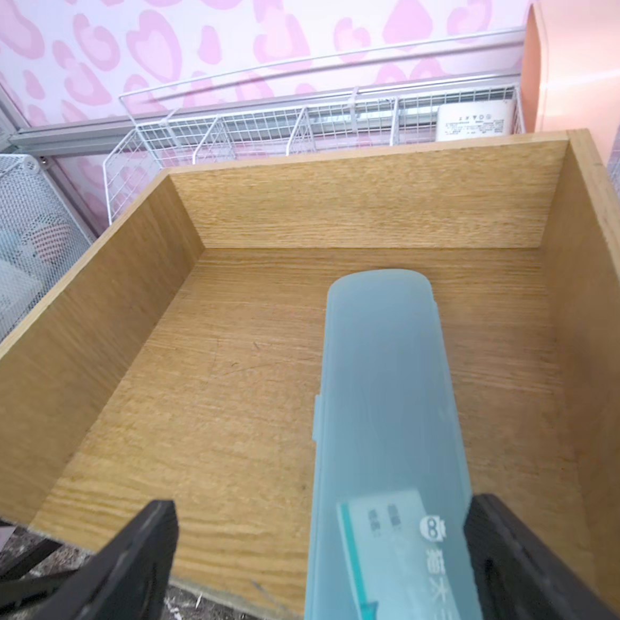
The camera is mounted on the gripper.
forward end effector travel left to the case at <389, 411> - 9.2 cm.
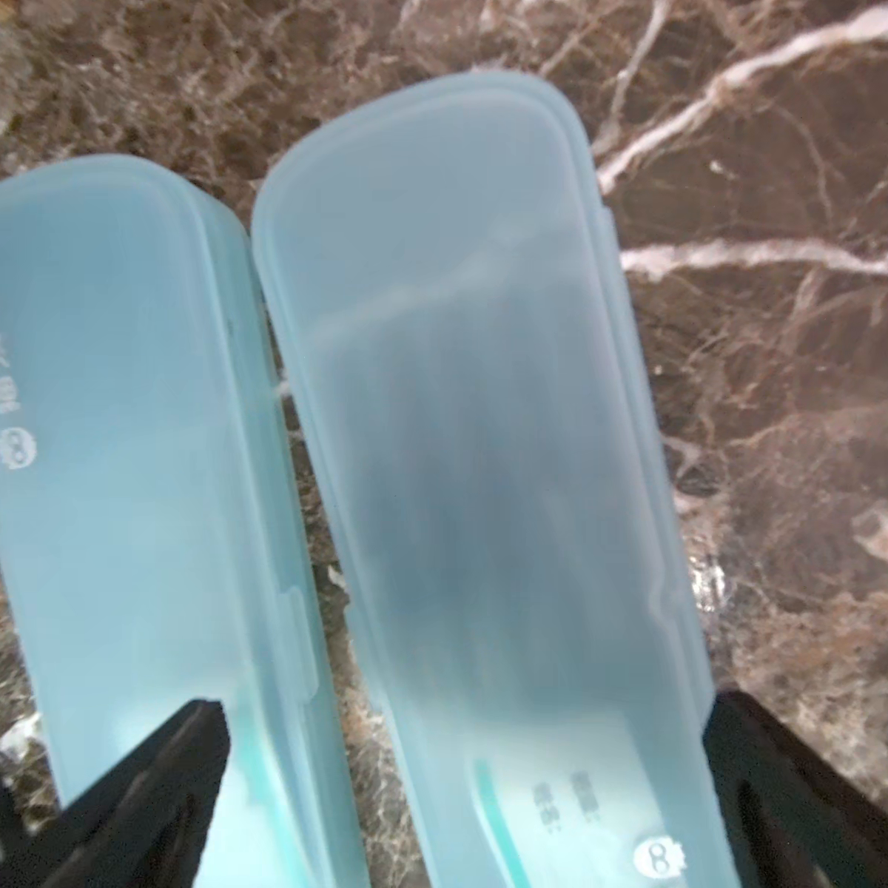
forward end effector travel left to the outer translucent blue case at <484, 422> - 5.1 cm.
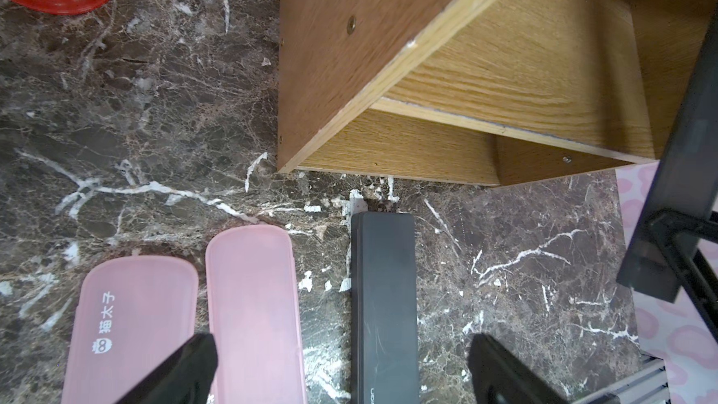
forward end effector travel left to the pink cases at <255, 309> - 10.5 cm.
